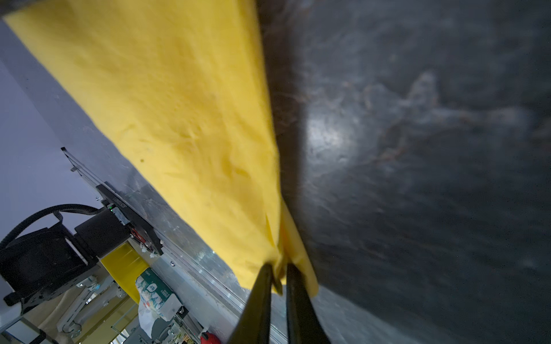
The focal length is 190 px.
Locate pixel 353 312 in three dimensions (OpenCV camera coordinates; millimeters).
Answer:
(34, 63, 88)

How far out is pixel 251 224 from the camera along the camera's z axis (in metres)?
0.082

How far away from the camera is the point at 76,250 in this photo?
0.908ft

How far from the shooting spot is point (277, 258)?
3.24 inches

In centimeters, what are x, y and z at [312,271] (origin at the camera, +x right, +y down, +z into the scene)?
(1.5, 4.5, 8.8)

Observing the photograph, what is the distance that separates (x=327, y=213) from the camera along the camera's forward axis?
0.220ft

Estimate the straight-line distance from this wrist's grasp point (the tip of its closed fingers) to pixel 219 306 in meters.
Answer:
0.231

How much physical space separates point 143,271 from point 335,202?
0.791 meters

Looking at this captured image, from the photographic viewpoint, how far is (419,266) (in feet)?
0.185

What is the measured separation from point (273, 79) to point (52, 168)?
0.724 m

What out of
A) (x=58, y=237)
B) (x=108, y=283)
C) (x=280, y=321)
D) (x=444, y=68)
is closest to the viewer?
(x=444, y=68)

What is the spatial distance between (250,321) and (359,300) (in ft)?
0.157

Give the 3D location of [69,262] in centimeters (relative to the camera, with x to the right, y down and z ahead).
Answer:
(-28.8, 12.6, 26.6)

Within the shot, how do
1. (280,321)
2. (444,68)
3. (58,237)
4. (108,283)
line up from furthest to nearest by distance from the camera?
(108,283)
(58,237)
(280,321)
(444,68)

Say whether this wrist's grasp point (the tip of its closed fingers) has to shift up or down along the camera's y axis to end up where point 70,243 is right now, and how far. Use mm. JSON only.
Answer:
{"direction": "down", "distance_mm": 55}

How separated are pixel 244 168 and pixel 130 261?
2.645 feet

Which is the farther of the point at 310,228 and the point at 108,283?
the point at 108,283

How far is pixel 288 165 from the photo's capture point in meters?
0.066

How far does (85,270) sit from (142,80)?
35.3 centimetres

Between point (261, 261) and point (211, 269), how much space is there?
0.455 feet

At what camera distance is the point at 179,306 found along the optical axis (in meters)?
0.618

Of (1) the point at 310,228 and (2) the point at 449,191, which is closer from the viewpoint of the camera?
(2) the point at 449,191

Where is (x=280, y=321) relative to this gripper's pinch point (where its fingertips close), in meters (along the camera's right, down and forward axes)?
(0.003, 0.067, 0.060)

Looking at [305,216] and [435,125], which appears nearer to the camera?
[435,125]

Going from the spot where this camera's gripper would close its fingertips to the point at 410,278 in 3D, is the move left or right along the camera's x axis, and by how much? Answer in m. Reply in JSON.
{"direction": "right", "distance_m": 0.042}

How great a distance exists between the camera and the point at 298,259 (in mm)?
83

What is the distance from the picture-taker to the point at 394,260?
61 millimetres
